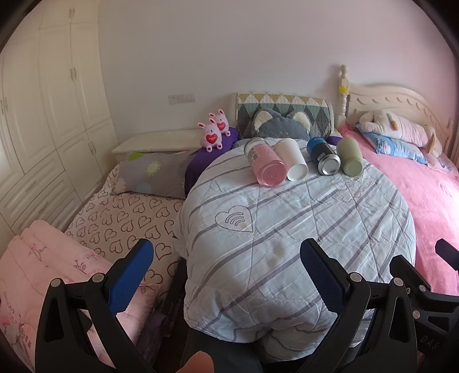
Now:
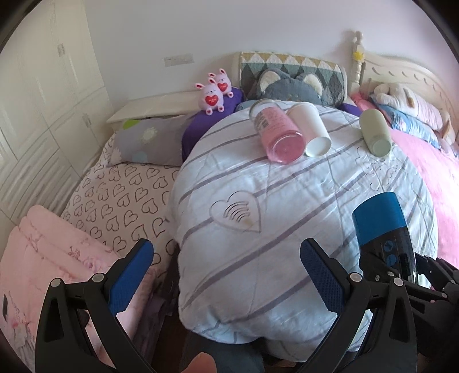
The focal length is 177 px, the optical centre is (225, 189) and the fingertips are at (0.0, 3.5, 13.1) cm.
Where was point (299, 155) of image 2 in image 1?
[282, 179]
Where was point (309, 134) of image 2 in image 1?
[289, 163]
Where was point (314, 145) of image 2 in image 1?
[294, 171]
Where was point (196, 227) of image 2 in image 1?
[204, 230]
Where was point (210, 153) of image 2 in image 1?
[214, 180]
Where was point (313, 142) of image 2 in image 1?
[293, 169]
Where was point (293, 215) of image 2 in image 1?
[277, 220]
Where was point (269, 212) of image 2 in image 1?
[259, 219]
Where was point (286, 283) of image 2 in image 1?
[275, 264]
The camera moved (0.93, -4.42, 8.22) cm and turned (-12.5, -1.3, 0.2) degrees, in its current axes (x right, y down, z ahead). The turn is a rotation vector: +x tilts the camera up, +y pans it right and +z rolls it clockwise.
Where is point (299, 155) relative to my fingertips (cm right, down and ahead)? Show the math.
Same point in image 1: (282, 179)
Lens distortion: too large to triangulate
Estimated depth ~ 27.0 cm
Right of the camera ~ 12.2 cm
Down from the camera ~ -5.6 cm
Offset = (right, down, depth) - fingertips = (12.2, -5.6, 27.0) - (0.0, 3.5, 13.1) = (12.2, -9.1, 13.9) cm
Between the fingers? no
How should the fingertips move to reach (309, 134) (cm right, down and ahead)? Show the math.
Same point in image 1: (289, 163)
Lens distortion: too large to triangulate
Estimated depth ~ 26.2 cm
Right of the camera ~ 13.9 cm
Down from the camera ~ -9.1 cm
Offset = (right, down, depth) - fingertips = (13.9, -9.1, 26.2) - (0.0, 3.5, 13.1) = (13.9, -12.6, 13.1) cm
Between the fingers? no
